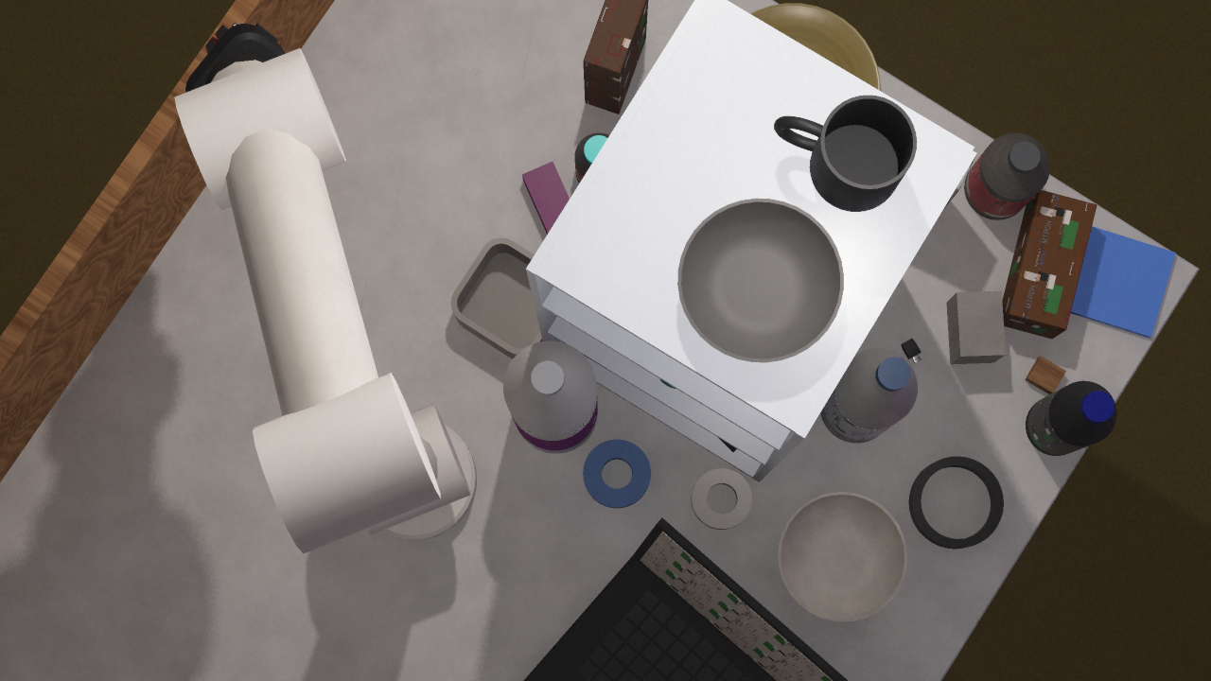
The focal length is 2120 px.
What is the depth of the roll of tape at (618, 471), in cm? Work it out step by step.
True span: about 7.0 cm
Edges: (586, 488), (646, 458)
Span in pixels = sqrt((646 - 586)^2 + (488 - 458)^2) = 67 px
Distance = focal length * true span / span in pixels = 2120 * 7.0 / 67 = 221.5 cm
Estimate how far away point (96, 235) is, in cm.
203.0
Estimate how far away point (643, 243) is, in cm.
172.2
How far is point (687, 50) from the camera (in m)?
1.743
